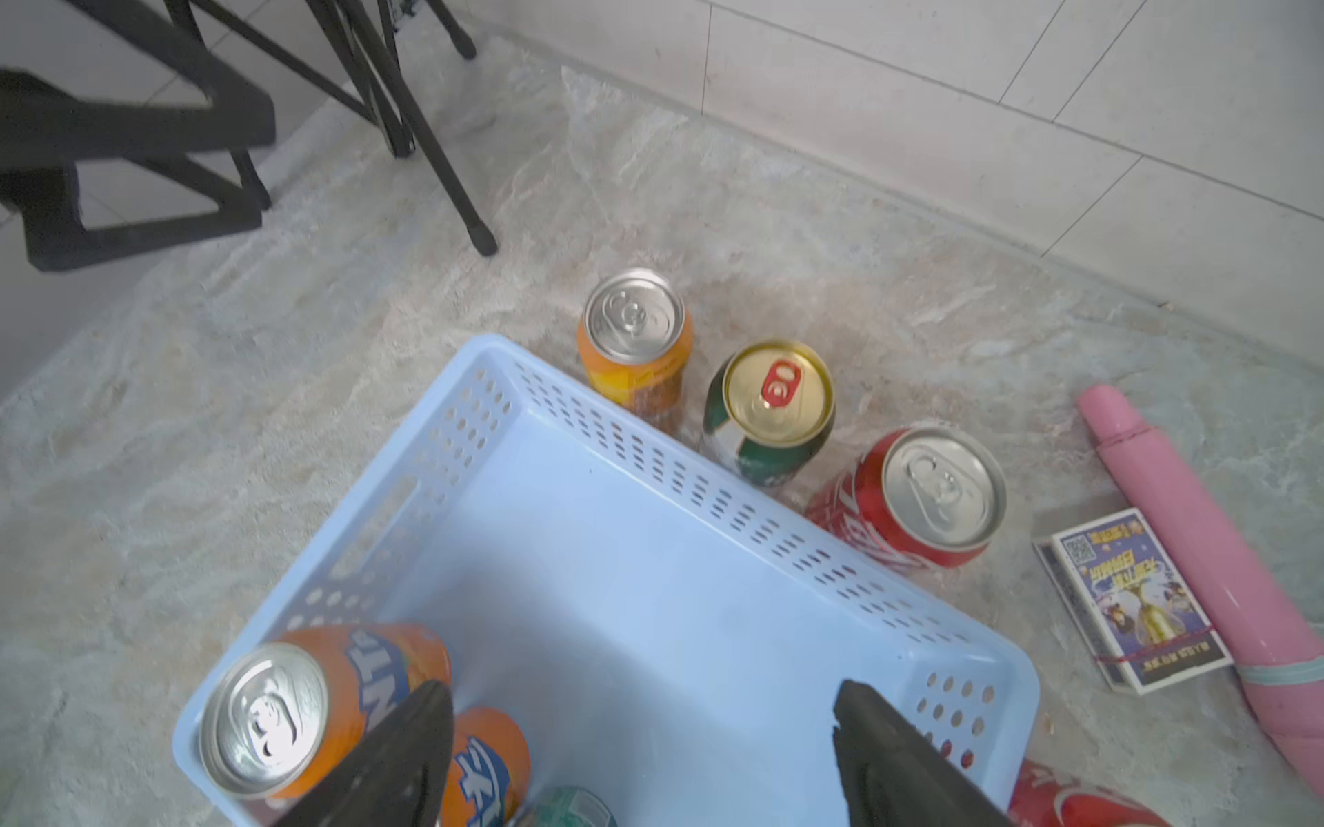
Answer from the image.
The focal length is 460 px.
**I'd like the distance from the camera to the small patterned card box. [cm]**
around 27.6cm

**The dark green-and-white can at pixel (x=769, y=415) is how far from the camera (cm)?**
around 23.0cm

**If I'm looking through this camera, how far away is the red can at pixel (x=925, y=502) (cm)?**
around 21.2cm

